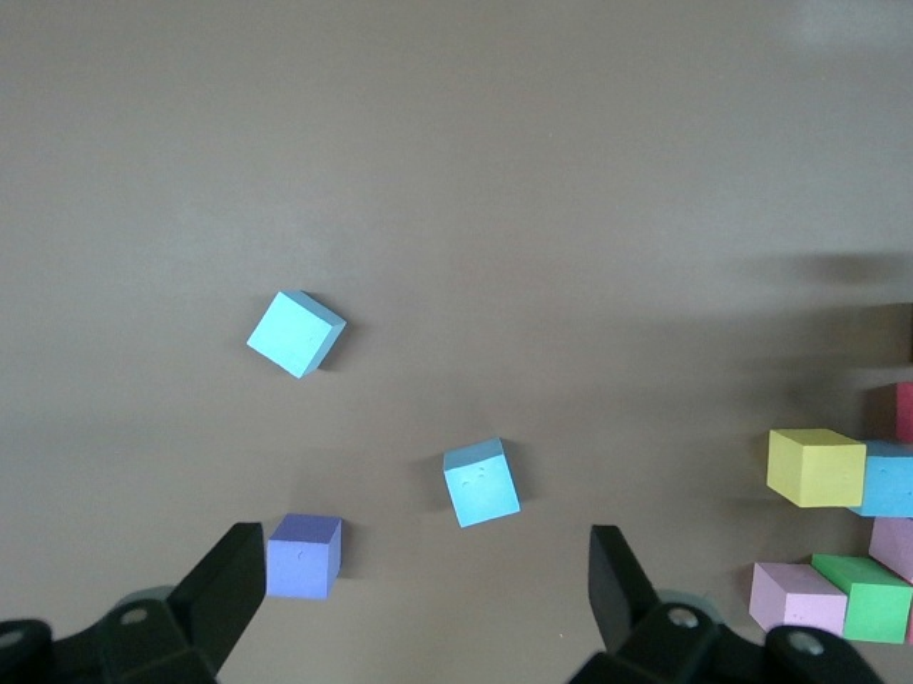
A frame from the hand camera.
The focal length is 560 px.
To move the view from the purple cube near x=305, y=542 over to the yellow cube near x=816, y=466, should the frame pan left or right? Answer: right
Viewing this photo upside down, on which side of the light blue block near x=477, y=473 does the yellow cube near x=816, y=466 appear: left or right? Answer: left
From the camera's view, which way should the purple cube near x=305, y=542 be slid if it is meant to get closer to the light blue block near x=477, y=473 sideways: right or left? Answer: right
